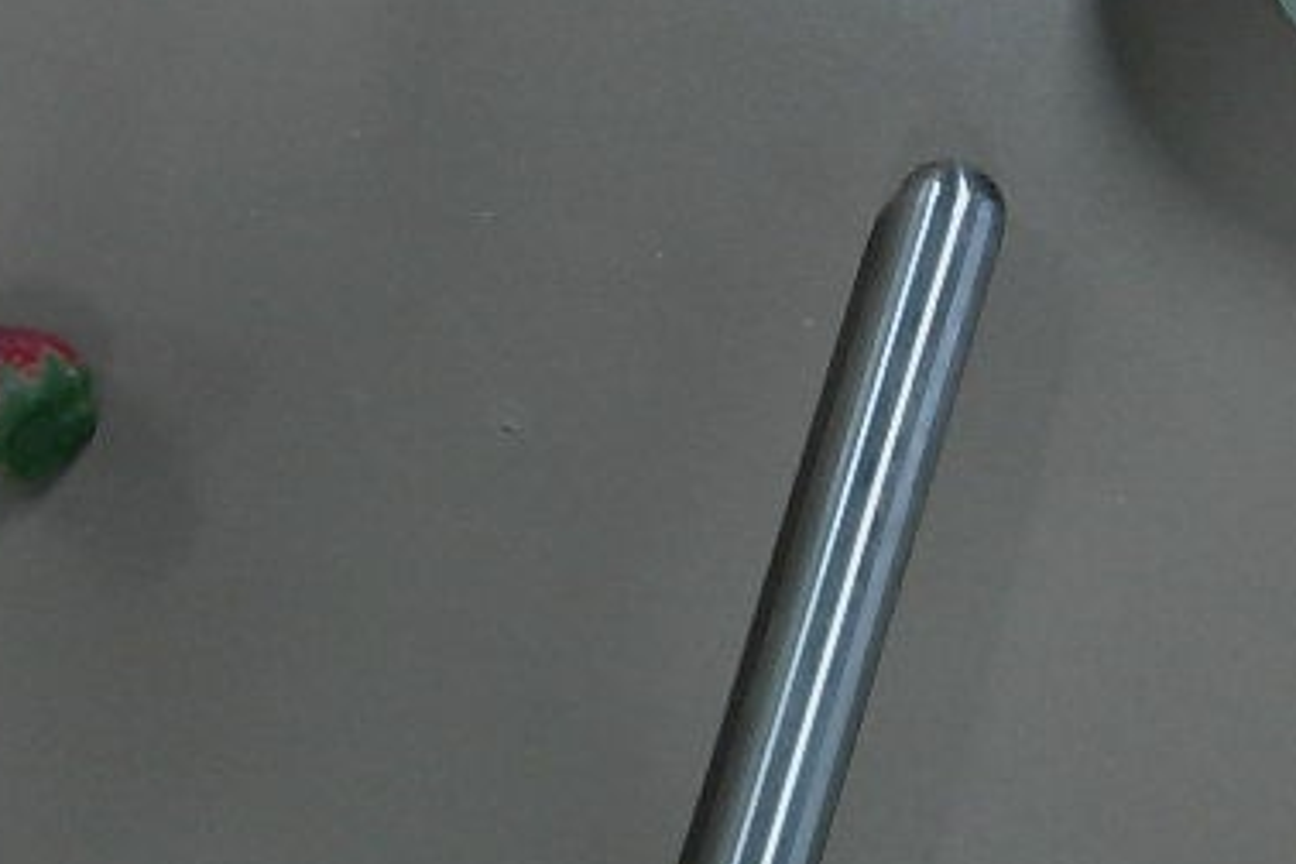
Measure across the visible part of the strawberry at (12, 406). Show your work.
Actual size ≈ 3.0 cm
Edge pixels: (12, 327), (12, 474)
Size in the image = 474 - 327 = 147 px
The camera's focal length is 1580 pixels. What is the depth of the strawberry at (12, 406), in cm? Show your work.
Distance = focal length × actual size / size in the image = 1580 × 3.0 / 147 = 32.2 cm
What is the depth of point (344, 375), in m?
0.349
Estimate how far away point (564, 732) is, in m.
0.344
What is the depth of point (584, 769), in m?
0.344
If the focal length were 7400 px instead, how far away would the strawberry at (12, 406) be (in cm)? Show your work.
Distance = focal length × actual size / size in the image = 7400 × 3.0 / 147 = 151.0 cm
